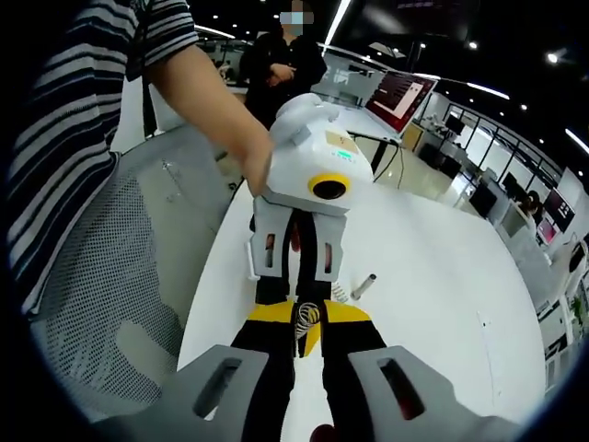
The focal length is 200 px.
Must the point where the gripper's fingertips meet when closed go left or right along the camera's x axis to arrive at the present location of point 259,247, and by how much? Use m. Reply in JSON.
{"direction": "left", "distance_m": 0.036}

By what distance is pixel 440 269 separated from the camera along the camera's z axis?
0.359 m

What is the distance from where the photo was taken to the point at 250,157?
18.0 centimetres

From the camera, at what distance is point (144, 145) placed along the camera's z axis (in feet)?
0.578

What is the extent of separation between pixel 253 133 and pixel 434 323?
0.403 m

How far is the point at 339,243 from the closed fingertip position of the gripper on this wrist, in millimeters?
64

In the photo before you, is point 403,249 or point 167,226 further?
point 403,249

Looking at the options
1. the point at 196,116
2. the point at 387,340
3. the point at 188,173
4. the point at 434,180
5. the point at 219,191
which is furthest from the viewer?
the point at 434,180

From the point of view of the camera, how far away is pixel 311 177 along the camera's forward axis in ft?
0.386

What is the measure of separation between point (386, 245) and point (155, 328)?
42.8 cm

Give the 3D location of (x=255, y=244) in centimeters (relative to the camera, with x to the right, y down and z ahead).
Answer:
(-3.5, 1.9, 14.3)

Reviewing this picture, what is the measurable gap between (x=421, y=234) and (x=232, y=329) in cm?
47.2

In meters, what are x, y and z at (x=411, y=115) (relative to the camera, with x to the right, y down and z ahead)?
(0.324, -0.306, 0.449)

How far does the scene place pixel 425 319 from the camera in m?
0.258

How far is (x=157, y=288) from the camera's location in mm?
190

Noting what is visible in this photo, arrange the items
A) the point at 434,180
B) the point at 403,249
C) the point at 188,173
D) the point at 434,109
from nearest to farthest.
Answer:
the point at 188,173
the point at 403,249
the point at 434,180
the point at 434,109

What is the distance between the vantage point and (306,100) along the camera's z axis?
0.118 m

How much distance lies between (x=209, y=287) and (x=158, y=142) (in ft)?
0.704

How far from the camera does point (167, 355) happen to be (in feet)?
0.522

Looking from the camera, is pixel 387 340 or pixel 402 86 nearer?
pixel 387 340

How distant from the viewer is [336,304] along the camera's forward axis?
10.0 cm

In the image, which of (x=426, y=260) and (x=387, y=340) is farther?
(x=426, y=260)

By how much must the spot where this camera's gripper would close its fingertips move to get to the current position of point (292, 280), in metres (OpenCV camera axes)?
(-0.018, 0.028, 0.152)

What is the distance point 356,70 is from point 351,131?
198.96 inches

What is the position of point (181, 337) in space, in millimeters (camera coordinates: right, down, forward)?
(-168, 165, 197)

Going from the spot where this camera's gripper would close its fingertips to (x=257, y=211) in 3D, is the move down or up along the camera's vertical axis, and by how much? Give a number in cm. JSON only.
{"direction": "up", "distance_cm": 6.8}

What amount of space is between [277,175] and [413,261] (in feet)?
1.205
